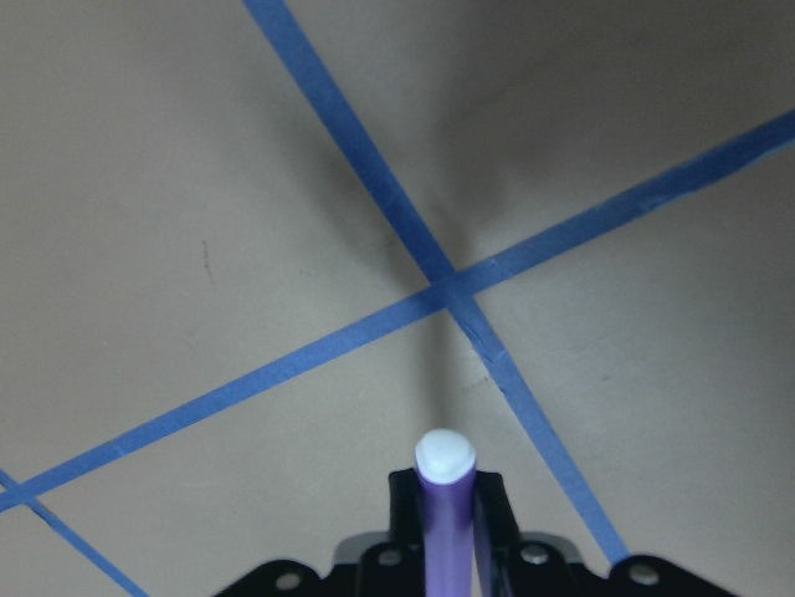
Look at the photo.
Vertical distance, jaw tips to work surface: 6.3 cm
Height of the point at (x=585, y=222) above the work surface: 0.0 cm
